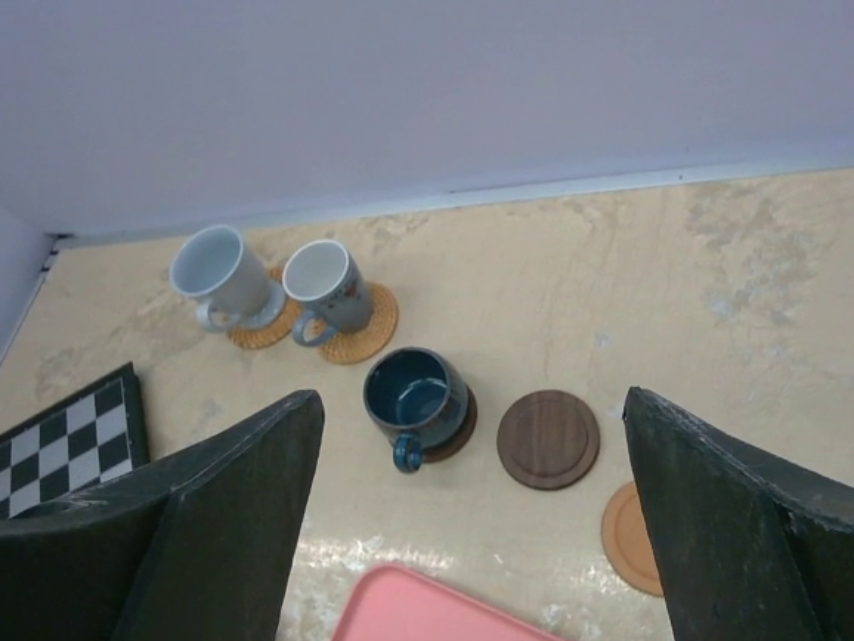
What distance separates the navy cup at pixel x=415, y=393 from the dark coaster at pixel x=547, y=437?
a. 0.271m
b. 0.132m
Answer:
b
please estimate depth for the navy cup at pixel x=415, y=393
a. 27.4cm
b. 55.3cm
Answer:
b
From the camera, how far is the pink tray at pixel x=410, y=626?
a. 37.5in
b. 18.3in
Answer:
b
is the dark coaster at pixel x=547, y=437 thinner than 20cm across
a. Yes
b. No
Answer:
a
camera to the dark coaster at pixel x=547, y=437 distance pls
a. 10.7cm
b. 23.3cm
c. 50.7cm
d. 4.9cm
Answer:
c
